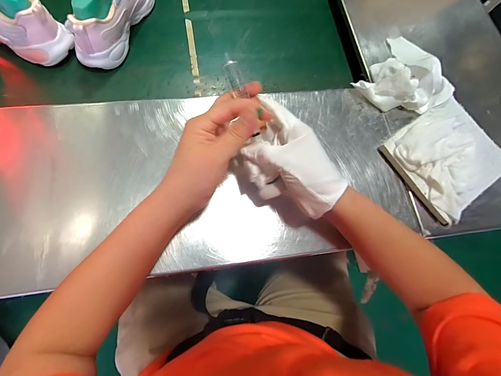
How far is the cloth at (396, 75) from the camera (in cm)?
42.3
